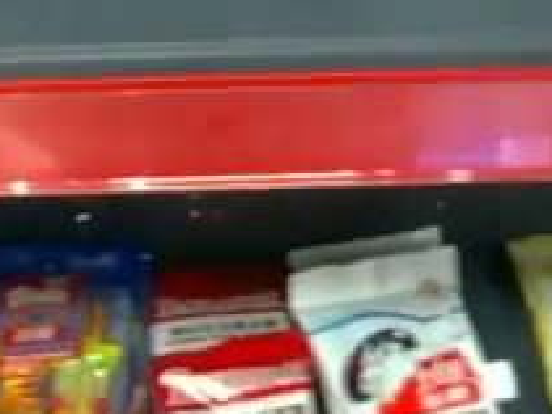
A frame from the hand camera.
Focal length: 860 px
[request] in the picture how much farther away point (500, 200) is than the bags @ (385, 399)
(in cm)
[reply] 13.9
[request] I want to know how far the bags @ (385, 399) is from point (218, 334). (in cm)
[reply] 14.2
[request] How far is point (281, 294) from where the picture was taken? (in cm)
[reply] 72.1
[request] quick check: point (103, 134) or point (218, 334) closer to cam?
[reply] point (103, 134)
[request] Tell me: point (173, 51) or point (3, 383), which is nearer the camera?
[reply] point (173, 51)
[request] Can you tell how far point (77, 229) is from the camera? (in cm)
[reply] 73.6
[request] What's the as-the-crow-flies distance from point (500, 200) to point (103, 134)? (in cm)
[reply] 54.5
